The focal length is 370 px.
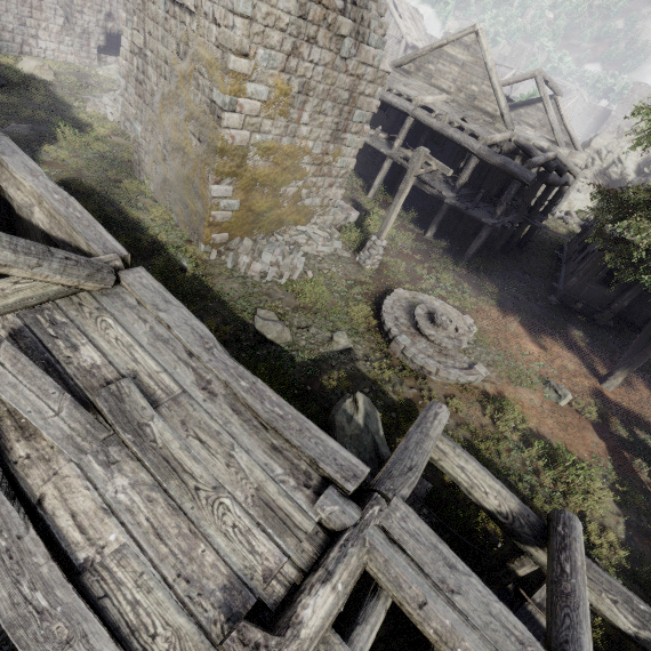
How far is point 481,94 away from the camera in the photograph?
18583 millimetres

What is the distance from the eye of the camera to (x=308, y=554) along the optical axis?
3.42 metres

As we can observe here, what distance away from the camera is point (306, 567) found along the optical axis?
3.33 meters

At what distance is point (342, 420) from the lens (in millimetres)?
8081

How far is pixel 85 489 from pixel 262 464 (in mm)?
1607

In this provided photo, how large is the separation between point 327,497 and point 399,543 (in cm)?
83

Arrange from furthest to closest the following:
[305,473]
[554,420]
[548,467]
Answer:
1. [554,420]
2. [548,467]
3. [305,473]

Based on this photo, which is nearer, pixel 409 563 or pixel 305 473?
pixel 409 563

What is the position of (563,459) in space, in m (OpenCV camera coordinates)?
(6.22, 3.52, 9.59)

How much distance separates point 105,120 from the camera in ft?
60.9

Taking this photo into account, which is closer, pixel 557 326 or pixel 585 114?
pixel 557 326

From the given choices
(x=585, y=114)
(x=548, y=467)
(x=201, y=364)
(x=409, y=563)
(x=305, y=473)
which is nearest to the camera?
(x=409, y=563)

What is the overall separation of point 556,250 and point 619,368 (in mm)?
14312

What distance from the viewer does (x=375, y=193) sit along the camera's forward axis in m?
21.2

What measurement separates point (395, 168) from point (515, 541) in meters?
21.1

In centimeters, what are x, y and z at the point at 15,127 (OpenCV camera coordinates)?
(-1268, -809, 1487)

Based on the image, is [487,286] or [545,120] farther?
[545,120]

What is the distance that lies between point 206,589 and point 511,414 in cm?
1005

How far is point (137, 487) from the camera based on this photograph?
11.1ft

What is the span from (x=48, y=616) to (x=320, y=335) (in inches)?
355

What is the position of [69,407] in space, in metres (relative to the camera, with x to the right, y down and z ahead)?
(-2.56, 0.81, 3.62)

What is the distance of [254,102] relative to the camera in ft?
33.2

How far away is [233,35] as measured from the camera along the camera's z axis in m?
8.78
